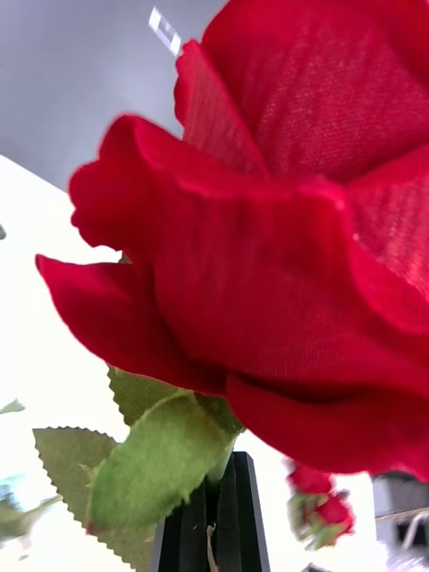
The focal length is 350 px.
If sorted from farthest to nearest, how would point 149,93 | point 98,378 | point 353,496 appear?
1. point 149,93
2. point 353,496
3. point 98,378

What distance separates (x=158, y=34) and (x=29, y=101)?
103.8 centimetres

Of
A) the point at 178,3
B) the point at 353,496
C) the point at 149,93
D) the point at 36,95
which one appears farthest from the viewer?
the point at 178,3

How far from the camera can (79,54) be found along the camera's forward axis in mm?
1440

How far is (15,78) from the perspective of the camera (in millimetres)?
1208

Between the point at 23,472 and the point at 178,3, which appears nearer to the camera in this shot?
the point at 23,472

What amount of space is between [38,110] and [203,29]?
5.114ft

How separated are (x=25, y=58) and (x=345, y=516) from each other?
164.5 centimetres

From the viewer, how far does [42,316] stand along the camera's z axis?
36.4 cm

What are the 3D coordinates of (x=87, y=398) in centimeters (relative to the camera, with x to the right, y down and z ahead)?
(-13.8, 12.3, 38.3)

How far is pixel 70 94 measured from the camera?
4.487ft

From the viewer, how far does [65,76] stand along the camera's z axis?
1.369 meters

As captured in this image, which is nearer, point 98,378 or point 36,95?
point 98,378

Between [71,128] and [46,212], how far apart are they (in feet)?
3.765

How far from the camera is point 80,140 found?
1366 millimetres

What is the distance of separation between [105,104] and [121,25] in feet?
1.652

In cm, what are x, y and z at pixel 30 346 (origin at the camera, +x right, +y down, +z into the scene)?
(-18.2, 6.0, 34.9)

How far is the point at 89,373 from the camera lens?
0.392m

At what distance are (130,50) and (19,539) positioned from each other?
1966mm

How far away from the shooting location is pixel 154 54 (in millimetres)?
1823

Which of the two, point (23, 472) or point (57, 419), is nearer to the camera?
point (23, 472)

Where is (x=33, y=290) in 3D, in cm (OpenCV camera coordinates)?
(-18.6, 0.4, 36.3)

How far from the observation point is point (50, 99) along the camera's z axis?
4.254 feet
